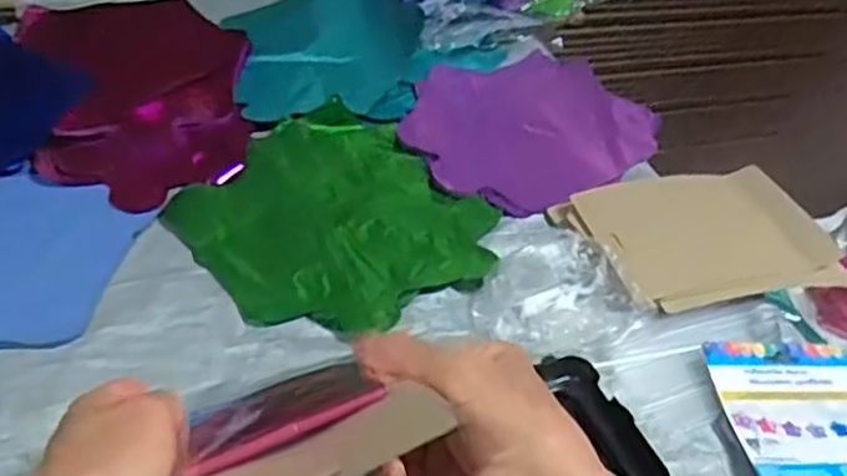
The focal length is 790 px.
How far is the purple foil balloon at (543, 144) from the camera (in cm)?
77.2
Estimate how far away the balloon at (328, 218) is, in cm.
64.5
